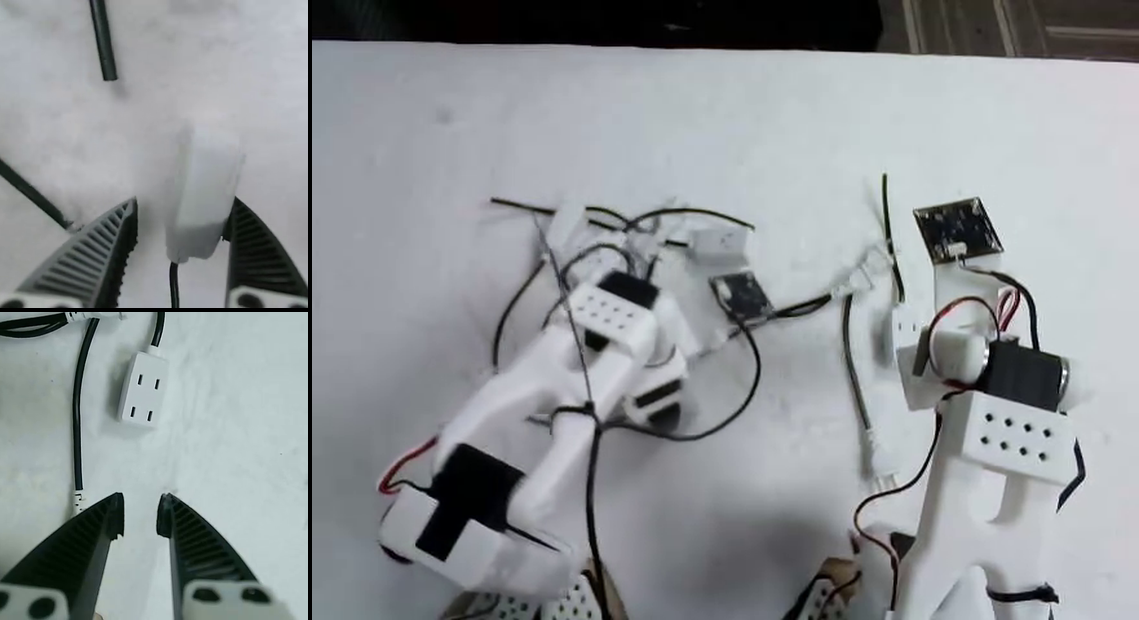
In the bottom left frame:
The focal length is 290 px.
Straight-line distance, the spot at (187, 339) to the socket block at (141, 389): 5.7 cm.
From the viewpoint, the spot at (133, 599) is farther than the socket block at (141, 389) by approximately 4.1 cm.
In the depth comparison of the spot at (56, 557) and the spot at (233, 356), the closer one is the spot at (56, 557).
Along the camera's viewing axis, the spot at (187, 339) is 21.4 cm out.
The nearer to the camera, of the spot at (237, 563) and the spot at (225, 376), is the spot at (237, 563).
